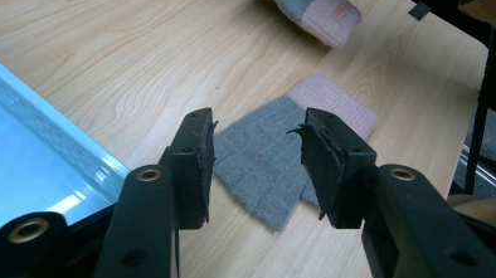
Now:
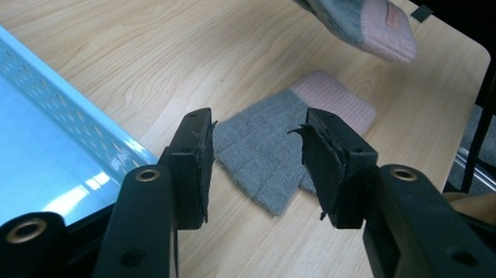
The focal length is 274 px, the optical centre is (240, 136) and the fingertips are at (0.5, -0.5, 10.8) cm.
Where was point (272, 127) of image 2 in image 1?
[270, 137]
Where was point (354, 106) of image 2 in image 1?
[354, 111]
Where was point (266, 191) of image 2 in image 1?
[265, 205]
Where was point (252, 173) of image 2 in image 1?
[250, 186]
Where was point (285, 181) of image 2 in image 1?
[285, 194]
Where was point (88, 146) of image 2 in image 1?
[76, 165]
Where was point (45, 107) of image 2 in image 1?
[30, 124]
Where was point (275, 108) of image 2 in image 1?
[272, 116]
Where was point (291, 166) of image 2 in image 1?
[291, 177]
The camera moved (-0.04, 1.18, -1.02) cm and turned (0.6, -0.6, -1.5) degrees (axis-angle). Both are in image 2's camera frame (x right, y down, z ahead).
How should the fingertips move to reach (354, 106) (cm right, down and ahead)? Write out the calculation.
Match in image 1: (354, 111)
Lens distortion: small
With the camera's turn undone = (354, 111) rotated by (-0.6, 0.6, 1.5) degrees = (358, 117)
Parallax in y = 117 − 106 = 11 px
Pixels from centre = 117 − 136 = -19 px
Depth = (focal length × move down − pixels from centre × move ahead) ÷ parallax = (274 × 1.18 − (-19) × (-1.02)) ÷ 11 = (323.32 − 19.38) ÷ 11 = 303.94 ÷ 11 = 27.6 cm
Right of the camera = (x − centre x) × depth ÷ focal length = (354 − 240) × 27.6 ÷ 274 = 11.5 cm
Down from the camera = (y − centre y) × depth ÷ focal length = (106 − 136) × 27.6 ÷ 274 = -3.0 cm
Offset = (right, down, depth) − fingertips = (11.5, -3.0, 27.6) − (0.5, -0.5, 10.8) = (11.0, -2.5, 16.8) cm
Between the fingers? no
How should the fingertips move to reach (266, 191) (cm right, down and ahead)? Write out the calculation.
Match in image 1: (265, 205)
Lens distortion: small
With the camera's turn undone = (265, 205) rotated by (-0.6, 0.6, 1.5) degrees = (266, 209)
Parallax in y = 209 − 191 = 18 px
Pixels from centre = 209 − 136 = 73 px
Depth = (focal length × move down − pixels from centre × move ahead) ÷ parallax = (274 × 1.18 − 73 × (-1.02)) ÷ 18 = (323.32 − (-74.46)) ÷ 18 = 397.78 ÷ 18 = 22.1 cm
Right of the camera = (x − centre x) × depth ÷ focal length = (266 − 240) × 22.1 ÷ 274 = 2.1 cm
Down from the camera = (y − centre y) × depth ÷ focal length = (191 − 136) × 22.1 ÷ 274 = 4.4 cm
Offset = (right, down, depth) − fingertips = (2.1, 4.4, 22.1) − (0.5, -0.5, 10.8) = (1.6, 4.9, 11.3) cm
Between the fingers? no
